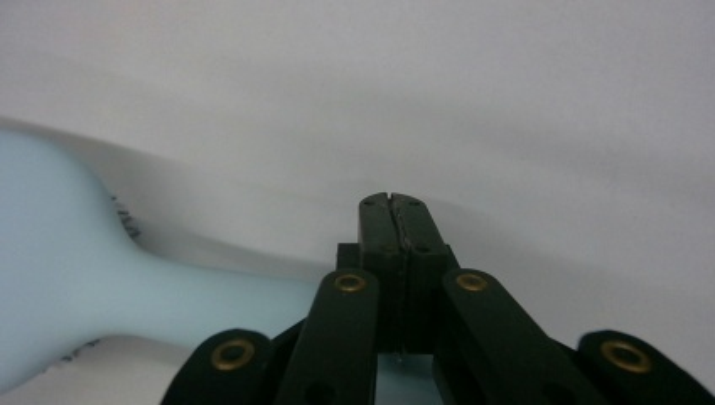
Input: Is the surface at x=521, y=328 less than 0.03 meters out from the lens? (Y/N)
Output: N
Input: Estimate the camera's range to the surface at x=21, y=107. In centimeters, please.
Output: 14.3 centimeters
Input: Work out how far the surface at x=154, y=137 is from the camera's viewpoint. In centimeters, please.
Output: 13.9 centimeters
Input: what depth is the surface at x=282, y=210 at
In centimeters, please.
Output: 13.0 centimeters
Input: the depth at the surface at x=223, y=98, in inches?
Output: 5.7 inches
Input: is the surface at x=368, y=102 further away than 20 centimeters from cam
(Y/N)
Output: N
